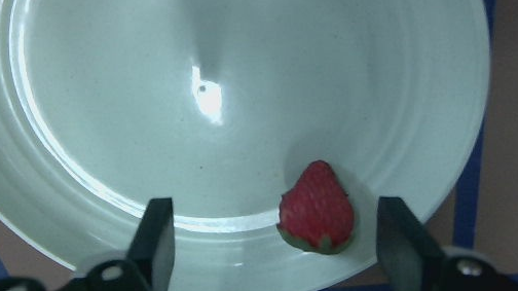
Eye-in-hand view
Question: Where do I need to move, side to side and up and down, to be pointing at the plate at <186, 30> (inches)? Answer in JSON. Use signs: + is left and down.
Answer: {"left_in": 1.3, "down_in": -2.4}

Question: how far r the fingers from the strawberry at <317, 215>
Give it in inches. Answer in JSON.
Answer: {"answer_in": 1.3}

Question: Approach-axis distance from fingertips to the plate at <186, 30>, please. Give it in inches. Answer in JSON.
Answer: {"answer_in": 1.1}

